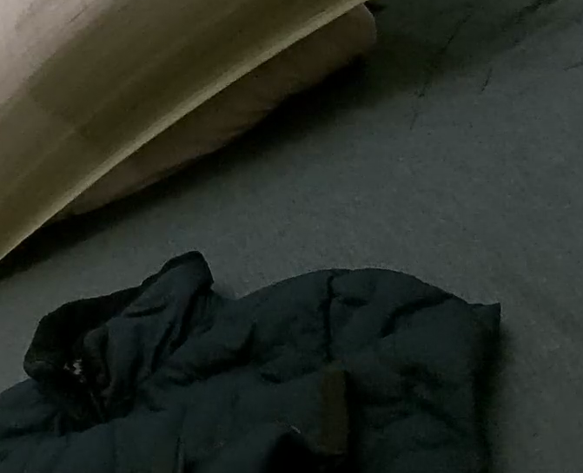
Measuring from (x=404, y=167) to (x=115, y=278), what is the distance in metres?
0.320

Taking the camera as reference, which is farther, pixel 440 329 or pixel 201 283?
pixel 201 283

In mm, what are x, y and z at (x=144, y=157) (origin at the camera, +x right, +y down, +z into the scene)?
(-178, -100, 630)

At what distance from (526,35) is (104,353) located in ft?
1.881

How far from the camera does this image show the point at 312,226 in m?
0.466

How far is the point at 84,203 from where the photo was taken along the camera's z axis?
2.214 ft

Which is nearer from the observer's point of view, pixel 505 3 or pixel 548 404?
pixel 548 404

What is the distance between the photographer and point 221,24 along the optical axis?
19.83 inches

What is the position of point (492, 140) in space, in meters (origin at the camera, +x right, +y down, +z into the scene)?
(0.181, -0.089, 0.446)

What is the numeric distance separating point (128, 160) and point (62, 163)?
0.081 metres

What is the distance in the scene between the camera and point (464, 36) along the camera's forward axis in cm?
62.7

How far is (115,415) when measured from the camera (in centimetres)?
33.9

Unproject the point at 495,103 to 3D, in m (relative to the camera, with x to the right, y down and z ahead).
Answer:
(0.204, -0.134, 0.485)

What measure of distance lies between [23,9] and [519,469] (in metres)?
0.661

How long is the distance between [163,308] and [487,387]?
23.1 cm

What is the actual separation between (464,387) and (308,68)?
1.539ft

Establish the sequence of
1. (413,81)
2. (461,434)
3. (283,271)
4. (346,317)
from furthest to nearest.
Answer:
1. (413,81)
2. (283,271)
3. (346,317)
4. (461,434)

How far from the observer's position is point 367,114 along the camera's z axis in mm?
574

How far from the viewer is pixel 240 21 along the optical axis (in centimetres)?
50.3

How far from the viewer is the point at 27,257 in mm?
707

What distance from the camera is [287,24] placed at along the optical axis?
50.7cm

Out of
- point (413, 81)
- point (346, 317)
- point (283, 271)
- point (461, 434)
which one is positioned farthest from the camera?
point (413, 81)

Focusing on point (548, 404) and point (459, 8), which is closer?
point (548, 404)
